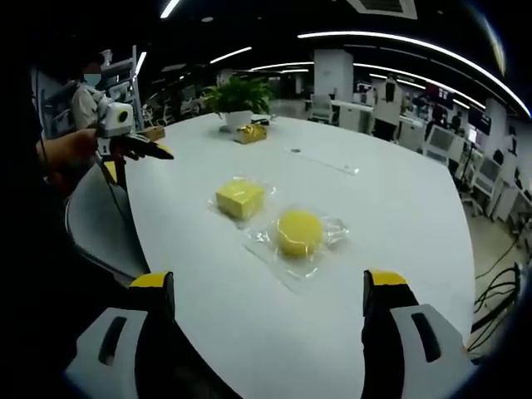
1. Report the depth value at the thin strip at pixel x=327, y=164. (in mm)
Close to 575mm.
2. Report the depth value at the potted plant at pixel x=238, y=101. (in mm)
Close to 823mm.
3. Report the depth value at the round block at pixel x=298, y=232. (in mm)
Close to 278mm.
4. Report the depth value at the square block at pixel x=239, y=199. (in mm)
Close to 355mm.
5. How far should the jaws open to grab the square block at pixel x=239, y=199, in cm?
Around 10.2cm, I'd say.
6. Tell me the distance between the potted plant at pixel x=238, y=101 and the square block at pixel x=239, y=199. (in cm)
approx 69.7cm
